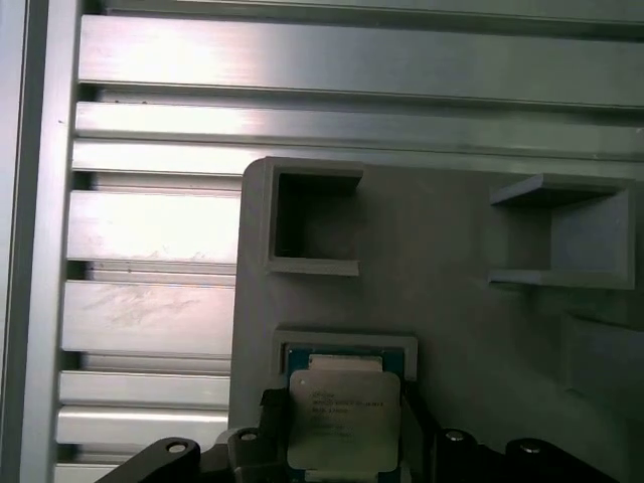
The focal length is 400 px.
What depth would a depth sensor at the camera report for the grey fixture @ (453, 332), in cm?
Around 17.0 cm
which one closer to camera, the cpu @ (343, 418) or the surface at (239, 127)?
The cpu @ (343, 418)
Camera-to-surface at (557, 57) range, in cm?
Around 18.2 cm
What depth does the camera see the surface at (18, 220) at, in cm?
Around 17.4 cm
